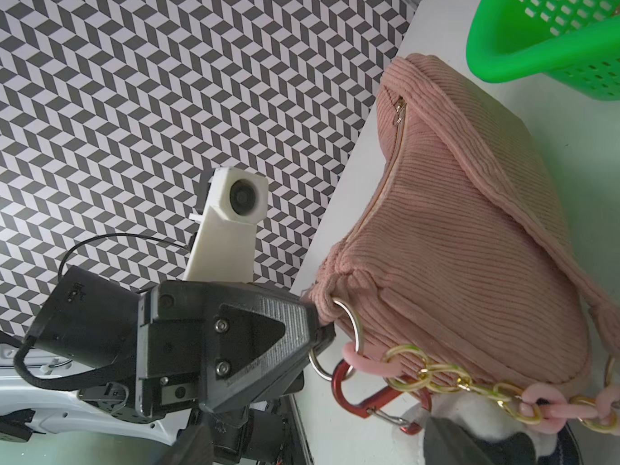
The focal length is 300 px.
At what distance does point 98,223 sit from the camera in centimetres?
56.7

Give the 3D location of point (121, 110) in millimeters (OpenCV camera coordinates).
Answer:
(-337, -202, 532)

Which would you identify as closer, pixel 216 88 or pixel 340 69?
pixel 216 88

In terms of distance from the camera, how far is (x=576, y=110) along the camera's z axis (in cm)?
25.0

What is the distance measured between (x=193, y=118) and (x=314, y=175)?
10.32 inches

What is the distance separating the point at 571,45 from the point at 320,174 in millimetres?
511

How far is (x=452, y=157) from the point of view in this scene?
195 millimetres

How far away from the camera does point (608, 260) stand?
0.195 metres

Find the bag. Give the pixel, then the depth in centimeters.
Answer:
(465, 267), 15.9 centimeters

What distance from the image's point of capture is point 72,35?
0.485 meters

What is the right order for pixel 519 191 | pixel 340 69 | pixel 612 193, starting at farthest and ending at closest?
pixel 340 69
pixel 612 193
pixel 519 191

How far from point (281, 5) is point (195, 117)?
243 mm

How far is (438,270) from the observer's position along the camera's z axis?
0.498ft

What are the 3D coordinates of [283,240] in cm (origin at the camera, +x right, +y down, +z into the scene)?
(-6.0, 1.8, 68.2)

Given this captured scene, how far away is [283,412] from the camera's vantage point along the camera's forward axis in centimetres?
42.6

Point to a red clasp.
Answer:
[352, 398]

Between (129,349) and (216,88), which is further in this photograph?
(216,88)

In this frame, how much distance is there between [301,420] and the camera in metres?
0.398

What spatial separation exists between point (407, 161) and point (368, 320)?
10.4cm
